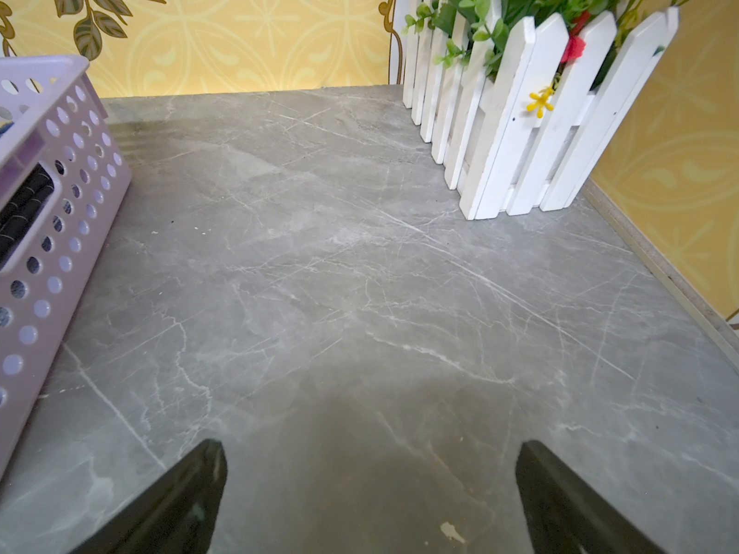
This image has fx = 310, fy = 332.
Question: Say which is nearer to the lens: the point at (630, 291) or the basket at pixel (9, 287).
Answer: basket at pixel (9, 287)

